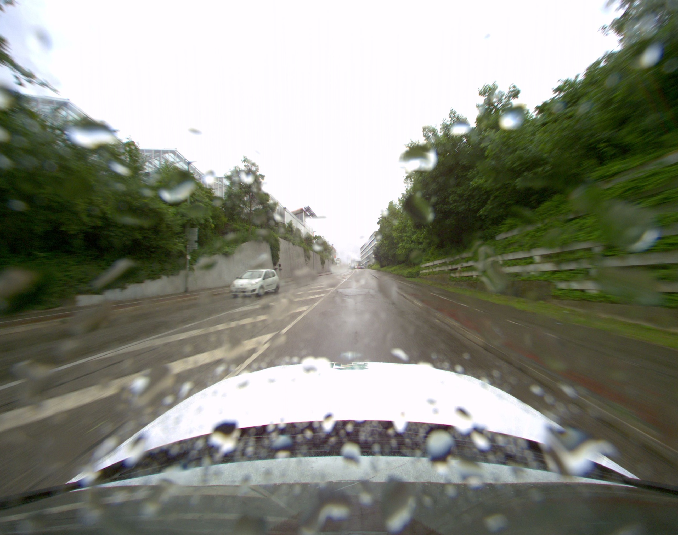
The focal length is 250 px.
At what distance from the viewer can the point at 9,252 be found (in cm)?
909

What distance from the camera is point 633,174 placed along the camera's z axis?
6.65 m

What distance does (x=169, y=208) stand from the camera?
13.6 meters

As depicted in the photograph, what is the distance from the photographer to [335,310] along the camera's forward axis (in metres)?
8.83

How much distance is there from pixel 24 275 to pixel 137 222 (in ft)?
13.3

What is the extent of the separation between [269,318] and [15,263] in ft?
33.5

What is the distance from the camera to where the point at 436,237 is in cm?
2273

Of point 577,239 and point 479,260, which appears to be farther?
point 479,260

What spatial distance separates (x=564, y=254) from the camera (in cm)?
798

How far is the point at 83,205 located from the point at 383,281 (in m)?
19.8

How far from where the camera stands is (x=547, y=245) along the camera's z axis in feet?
28.9

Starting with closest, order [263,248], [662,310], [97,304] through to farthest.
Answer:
[662,310] < [97,304] < [263,248]

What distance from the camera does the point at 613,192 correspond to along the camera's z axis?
6677mm

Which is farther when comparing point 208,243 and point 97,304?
point 208,243

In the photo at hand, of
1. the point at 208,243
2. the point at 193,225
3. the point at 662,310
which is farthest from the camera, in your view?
the point at 208,243

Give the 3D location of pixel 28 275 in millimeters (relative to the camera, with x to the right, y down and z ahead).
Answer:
(-11325, 343, 9128)

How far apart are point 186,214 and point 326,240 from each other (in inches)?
2442

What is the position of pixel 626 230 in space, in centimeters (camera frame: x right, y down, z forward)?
(685, -86, 615)

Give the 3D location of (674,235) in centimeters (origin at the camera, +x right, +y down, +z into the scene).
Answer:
(681, -62, 523)

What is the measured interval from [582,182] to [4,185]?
18.1 m

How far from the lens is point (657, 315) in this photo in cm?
523

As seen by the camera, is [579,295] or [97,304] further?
[97,304]

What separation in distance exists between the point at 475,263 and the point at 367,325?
10.2 metres
